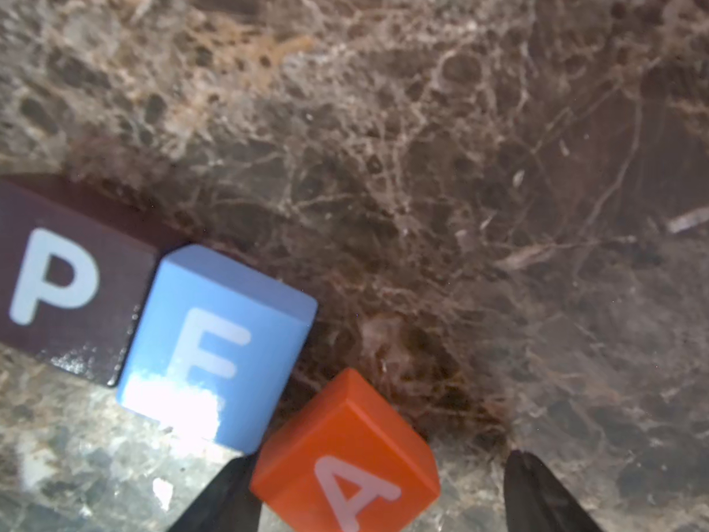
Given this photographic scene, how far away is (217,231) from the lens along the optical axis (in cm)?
8.8

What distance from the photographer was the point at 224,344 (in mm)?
77

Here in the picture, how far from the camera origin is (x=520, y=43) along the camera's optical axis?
7.7 centimetres

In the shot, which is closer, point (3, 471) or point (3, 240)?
point (3, 240)

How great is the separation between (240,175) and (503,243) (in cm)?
6.0

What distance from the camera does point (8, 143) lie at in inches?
3.33

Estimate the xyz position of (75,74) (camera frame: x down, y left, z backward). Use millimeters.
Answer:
(-36, 56, -81)

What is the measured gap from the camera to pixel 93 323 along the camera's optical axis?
77 mm

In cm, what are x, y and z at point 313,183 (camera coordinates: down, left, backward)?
(-1.7, 0.9, -8.5)

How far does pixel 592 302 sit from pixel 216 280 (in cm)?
8.4

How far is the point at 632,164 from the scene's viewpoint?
8.2 centimetres

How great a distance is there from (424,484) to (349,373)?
2.6 centimetres

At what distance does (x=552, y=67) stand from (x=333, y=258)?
0.197ft

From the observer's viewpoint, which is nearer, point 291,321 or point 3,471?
point 291,321

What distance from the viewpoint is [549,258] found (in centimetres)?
8.8

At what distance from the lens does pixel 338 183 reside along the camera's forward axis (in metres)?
0.085

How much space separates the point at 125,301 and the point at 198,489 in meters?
0.054

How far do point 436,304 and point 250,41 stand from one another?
66 mm

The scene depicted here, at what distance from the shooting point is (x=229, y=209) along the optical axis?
87mm

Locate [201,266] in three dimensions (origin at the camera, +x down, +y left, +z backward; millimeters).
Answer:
(0, 30, -78)

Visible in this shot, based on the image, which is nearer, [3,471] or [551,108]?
[551,108]
